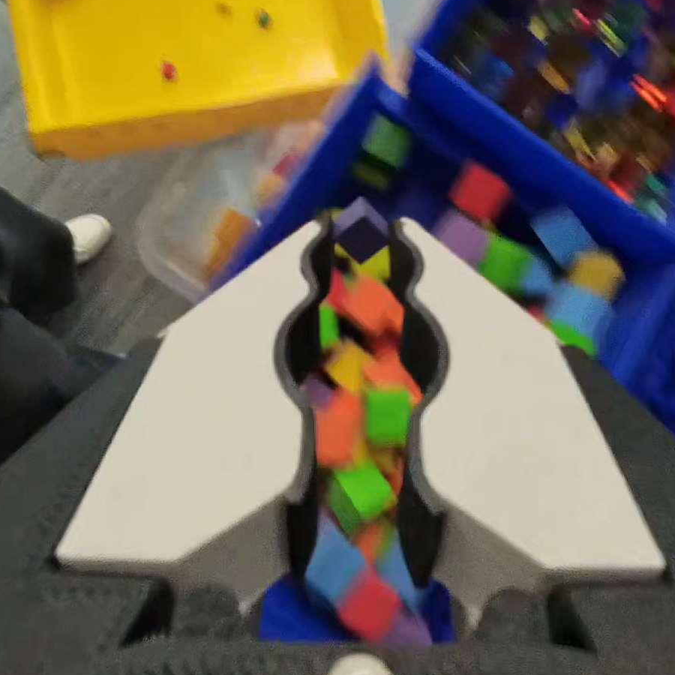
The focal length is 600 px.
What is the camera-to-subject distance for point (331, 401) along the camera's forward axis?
380 millimetres

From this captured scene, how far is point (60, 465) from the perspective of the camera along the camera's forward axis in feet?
0.254

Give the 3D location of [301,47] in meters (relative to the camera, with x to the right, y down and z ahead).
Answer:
(-0.033, -0.277, 0.550)

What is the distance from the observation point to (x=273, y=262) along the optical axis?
0.371 feet

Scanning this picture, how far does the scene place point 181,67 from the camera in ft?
1.779

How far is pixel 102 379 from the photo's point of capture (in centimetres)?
9.0

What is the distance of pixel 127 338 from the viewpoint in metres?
1.526

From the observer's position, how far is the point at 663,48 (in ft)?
1.373

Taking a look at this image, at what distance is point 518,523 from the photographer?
0.227 ft

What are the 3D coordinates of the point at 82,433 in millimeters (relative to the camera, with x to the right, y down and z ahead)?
(-33, 12, 81)

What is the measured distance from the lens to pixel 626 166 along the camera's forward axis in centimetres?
39.3
